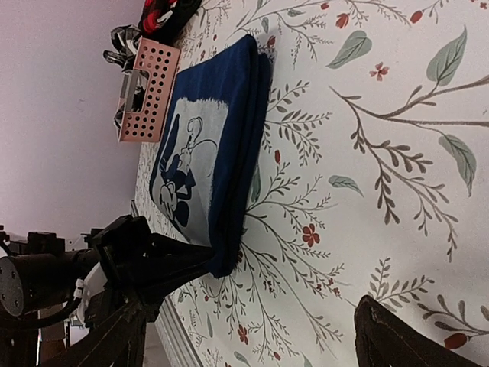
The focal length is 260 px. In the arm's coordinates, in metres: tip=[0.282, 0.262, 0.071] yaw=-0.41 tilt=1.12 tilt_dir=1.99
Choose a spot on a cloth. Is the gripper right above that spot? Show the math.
Cloth: pixel (209, 87)
Where the gripper would land: (345, 289)
Error right in the picture ≈ -0.120 m
Error up in the picture ≈ 0.178 m
Picture right, in the arm's axes = (cos(yaw), sin(yaw)) = (cos(-0.41), sin(-0.41)) = (0.917, -0.399)
Picture up, in the arm's axes = (-sin(yaw), cos(yaw)) = (0.399, 0.917)
Move = error right × picture right + error up × picture up = -0.120 × (0.917, -0.399) + 0.178 × (0.399, 0.917) = (-0.039, 0.211) m
New position = tip + move = (0.282, 0.262) + (-0.039, 0.211) = (0.243, 0.473) m
Length of the move = √((-0.039)² + 0.211²) = 0.215 m
Lined up (within 0.02 m)? 0.215 ≥ 0.02, so no
